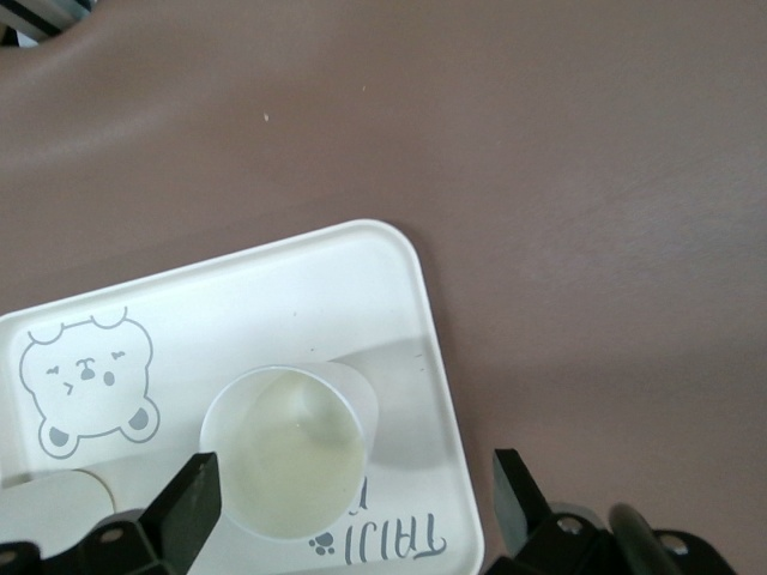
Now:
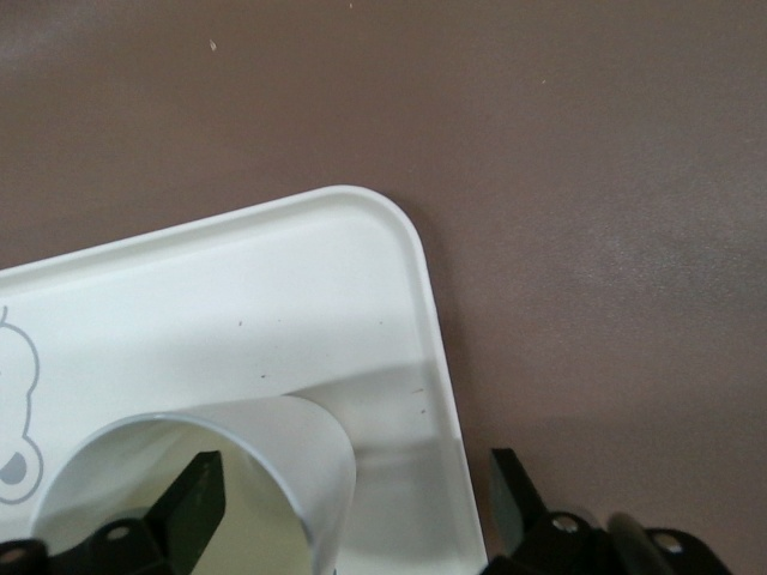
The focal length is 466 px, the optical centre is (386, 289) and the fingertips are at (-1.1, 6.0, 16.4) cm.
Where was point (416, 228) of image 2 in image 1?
[414, 247]
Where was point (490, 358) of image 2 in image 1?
[466, 332]
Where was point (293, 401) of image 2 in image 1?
[333, 365]
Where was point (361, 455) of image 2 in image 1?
[381, 399]
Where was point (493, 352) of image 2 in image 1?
[468, 328]
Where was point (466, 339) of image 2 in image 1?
[449, 320]
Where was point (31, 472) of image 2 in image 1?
[152, 421]
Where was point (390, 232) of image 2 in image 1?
[396, 250]
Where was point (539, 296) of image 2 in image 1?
[498, 289]
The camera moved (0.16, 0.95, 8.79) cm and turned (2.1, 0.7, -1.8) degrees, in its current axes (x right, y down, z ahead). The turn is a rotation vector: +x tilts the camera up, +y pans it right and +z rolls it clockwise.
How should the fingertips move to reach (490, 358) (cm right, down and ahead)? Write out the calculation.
Match in image 1: (466, 332)
Lens distortion: small
Without the rotation = (466, 332) rotated by (-2.1, -0.7, 1.8) degrees = (459, 352)
Parallax in x = 459 − 490 = -31 px
Pixels from centre = 459 − 386 = 73 px
Depth = (focal length × move right − pixels from centre × move ahead) / parallax = (466 × 0.16 − 73 × 8.79) / (-31) = (74.56 − 641.67) / (-31) = -567.11 / (-31) = 18.3 cm
Right of the camera = (x − centre x) × depth / focal length = (490 − 386) × 18.3 / 466 = 4.1 cm
Down from the camera = (y − centre y) × depth / focal length = (358 − 289) × 18.3 / 466 = 2.7 cm
From the fingertips = (right, down, depth) − fingertips = (4.1, 2.7, 18.3) − (-1.1, 6.0, 16.4) = (5.2, -3.3, 1.9) cm
Is that point where the fingertips would close? no
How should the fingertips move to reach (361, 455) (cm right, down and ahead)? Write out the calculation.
Match in image 1: (381, 399)
Lens distortion: small
Without the rotation = (381, 399) rotated by (-2.1, -0.7, 1.8) degrees = (371, 417)
Parallax in y = 417 − 455 = -38 px
Pixels from centre = 417 − 289 = 128 px
Depth = (focal length × move down − pixels from centre × move ahead) / parallax = (466 × 0.95 − 128 × 8.79) / (-38) = (442.7 − 1125.12) / (-38) = -682.42 / (-38) = 18.0 cm
Right of the camera = (x − centre x) × depth / focal length = (361 − 386) × 18.0 / 466 = -1.0 cm
Down from the camera = (y − centre y) × depth / focal length = (455 − 289) × 18.0 / 466 = 6.4 cm
From the fingertips = (right, down, depth) − fingertips = (-1.0, 6.4, 18.0) − (-1.1, 6.0, 16.4) = (0.1, 0.4, 1.6) cm
Is that point where the fingertips would close? no
